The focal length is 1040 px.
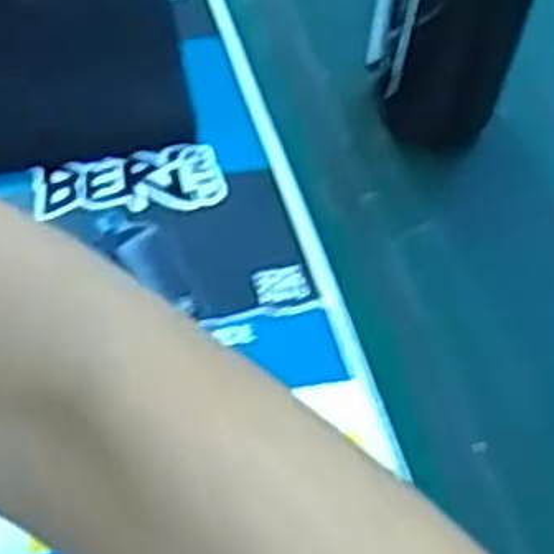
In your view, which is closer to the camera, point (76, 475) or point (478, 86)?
point (76, 475)

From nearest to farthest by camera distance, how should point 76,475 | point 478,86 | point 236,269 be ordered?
1. point 76,475
2. point 236,269
3. point 478,86

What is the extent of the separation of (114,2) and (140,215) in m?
0.11

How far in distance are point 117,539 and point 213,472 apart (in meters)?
0.03

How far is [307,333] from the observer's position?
1.419 feet

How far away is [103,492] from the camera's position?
262 mm

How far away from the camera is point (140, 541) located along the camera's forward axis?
0.26 metres

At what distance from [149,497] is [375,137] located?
0.30 metres

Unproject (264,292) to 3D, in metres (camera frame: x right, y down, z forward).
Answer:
(-0.005, 0.006, 0.440)

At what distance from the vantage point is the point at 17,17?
0.47 m

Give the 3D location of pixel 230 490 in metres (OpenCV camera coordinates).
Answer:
(-0.012, 0.051, 0.263)

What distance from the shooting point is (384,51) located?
499 mm

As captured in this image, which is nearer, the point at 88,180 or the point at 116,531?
the point at 116,531

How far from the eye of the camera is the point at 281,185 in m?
0.47

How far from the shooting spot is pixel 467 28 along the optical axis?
1.538 feet

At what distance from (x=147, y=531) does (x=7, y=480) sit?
0.04 m

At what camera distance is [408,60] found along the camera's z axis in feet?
1.59

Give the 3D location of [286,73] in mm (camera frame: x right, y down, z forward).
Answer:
(5, -104, 531)

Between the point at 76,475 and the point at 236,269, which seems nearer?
the point at 76,475

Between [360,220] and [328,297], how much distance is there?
62mm

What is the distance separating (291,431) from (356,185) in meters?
0.25

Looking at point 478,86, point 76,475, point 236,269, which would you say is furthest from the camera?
point 478,86

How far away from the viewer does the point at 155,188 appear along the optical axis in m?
0.46
